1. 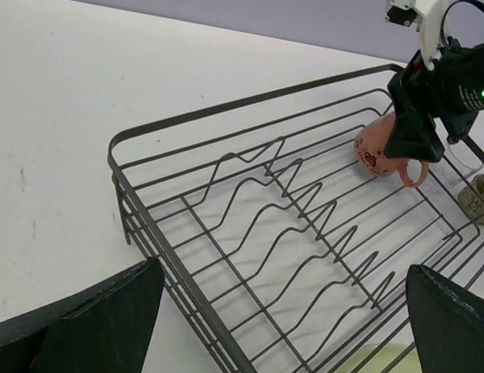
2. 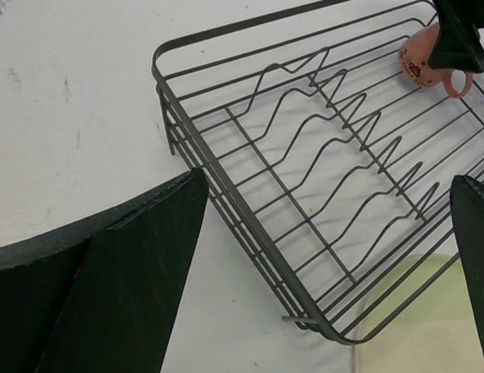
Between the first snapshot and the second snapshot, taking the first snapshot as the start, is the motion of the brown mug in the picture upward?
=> yes
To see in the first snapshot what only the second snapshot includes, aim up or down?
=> down
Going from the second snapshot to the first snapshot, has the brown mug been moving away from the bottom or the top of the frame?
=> the top
